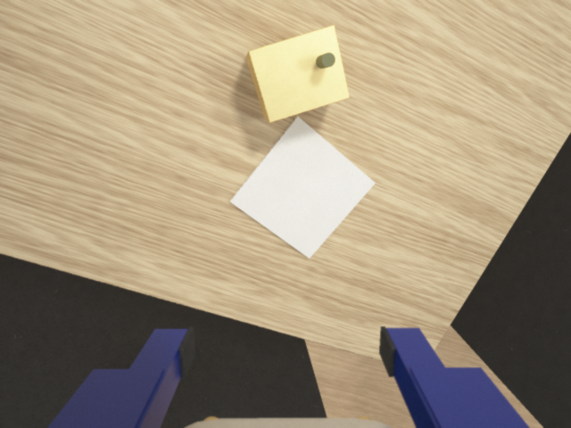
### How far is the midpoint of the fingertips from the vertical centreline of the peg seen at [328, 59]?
12.8 cm

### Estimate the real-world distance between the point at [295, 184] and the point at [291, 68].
12.3 cm

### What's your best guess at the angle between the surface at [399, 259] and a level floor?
0°

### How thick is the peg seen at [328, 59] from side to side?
1.0 cm

